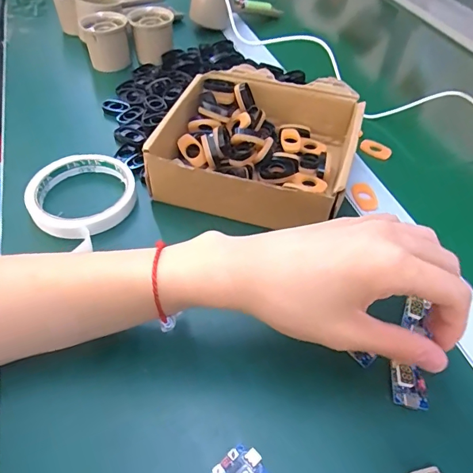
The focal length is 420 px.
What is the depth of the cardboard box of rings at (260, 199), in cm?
39.0
